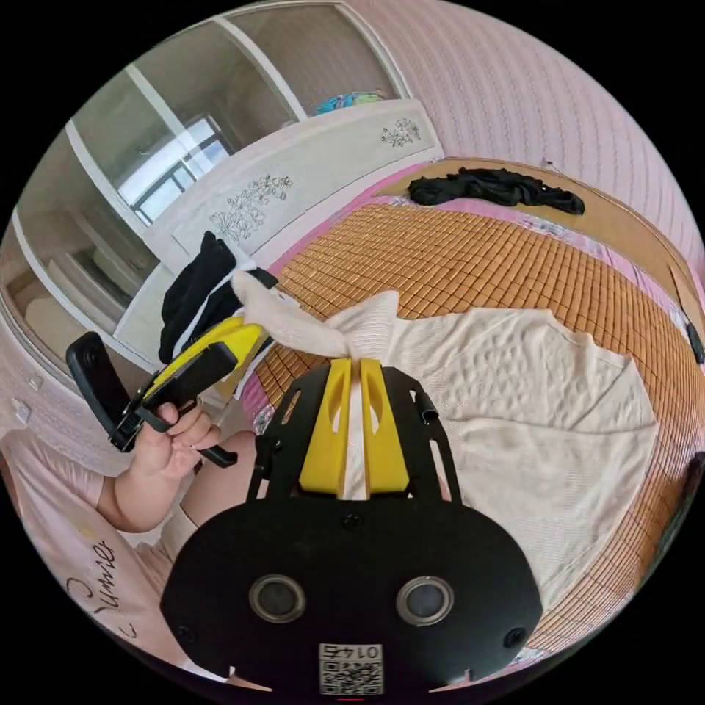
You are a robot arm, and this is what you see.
Prompt: does the surface at [247, 223] exceed 100 cm in distance from the camera
Response: No

Prompt: Which one is closer up, the surface at [479, 301] or the surface at [494, 455]?
Response: surface at [494, 455]

Prompt: Which is closest to the camera between the surface at [482, 496] and the surface at [221, 312]?
Response: surface at [482, 496]

Prompt: Distance of the surface at [264, 393] from the lens? Give it in cm. No need to be exact. Just the number.
Response: 47

Prompt: I'd like to know the distance between the surface at [479, 301] and the surface at [221, 312]. Give it in cm. No need to be exact. Just the number.
Response: 54

